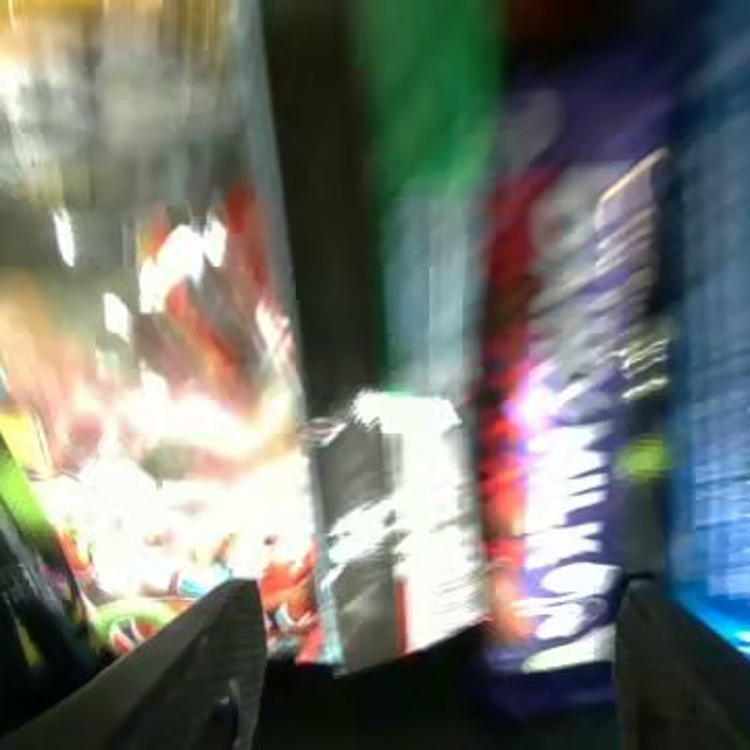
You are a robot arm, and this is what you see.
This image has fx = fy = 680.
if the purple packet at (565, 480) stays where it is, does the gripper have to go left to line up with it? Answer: no
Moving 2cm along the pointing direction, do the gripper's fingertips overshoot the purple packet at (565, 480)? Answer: no
